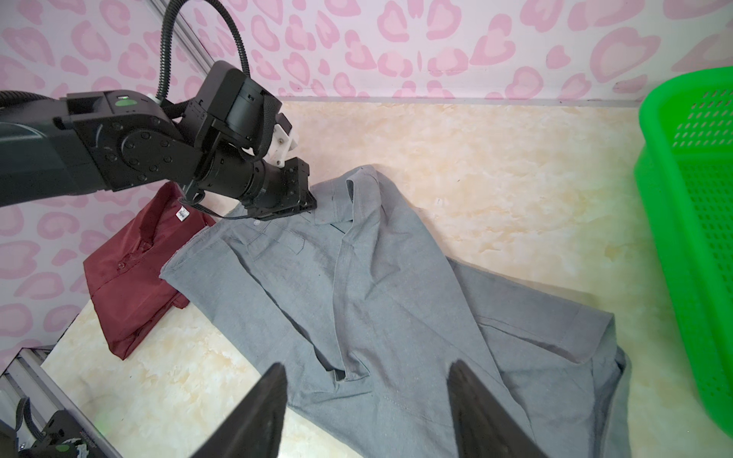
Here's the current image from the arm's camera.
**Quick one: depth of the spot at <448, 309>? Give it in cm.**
33.1 cm

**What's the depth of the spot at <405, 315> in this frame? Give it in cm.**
34.7 cm

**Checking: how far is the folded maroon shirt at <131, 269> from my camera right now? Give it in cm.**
49.9 cm

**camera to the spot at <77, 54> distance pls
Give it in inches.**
20.3 in

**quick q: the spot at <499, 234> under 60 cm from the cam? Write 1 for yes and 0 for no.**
1

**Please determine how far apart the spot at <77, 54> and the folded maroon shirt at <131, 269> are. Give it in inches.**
16.6 in

